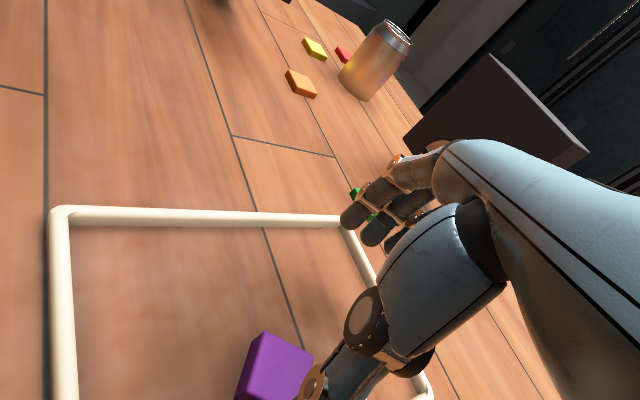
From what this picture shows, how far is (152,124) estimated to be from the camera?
0.27m

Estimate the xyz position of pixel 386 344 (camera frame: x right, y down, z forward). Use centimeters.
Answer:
(2.1, 4.5, 11.3)

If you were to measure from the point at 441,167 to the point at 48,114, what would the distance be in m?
0.23

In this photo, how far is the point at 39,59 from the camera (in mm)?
244

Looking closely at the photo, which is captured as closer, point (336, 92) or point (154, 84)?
point (154, 84)

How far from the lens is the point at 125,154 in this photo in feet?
0.78

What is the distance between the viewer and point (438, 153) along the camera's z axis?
0.16 metres

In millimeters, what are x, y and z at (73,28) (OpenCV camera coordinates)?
(-192, -133, 282)

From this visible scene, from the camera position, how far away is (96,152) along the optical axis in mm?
226

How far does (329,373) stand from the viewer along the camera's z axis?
0.13 m

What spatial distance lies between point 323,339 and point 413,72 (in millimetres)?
5094

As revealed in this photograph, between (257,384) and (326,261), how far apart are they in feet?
0.40

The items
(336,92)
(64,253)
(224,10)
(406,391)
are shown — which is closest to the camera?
(64,253)

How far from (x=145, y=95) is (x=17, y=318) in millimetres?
186

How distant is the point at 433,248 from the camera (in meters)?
0.10

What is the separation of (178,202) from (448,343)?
25.4 centimetres

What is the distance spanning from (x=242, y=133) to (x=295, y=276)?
144 millimetres

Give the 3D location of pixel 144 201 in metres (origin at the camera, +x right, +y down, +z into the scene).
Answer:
(-0.109, 0.001, 0.225)

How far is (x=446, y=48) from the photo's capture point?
4529 mm

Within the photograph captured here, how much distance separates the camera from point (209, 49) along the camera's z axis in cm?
38.7

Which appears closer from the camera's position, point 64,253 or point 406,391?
point 64,253

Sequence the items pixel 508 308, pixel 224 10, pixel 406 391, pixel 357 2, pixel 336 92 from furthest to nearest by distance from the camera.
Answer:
pixel 357 2, pixel 336 92, pixel 224 10, pixel 508 308, pixel 406 391

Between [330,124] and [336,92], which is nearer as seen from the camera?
[330,124]
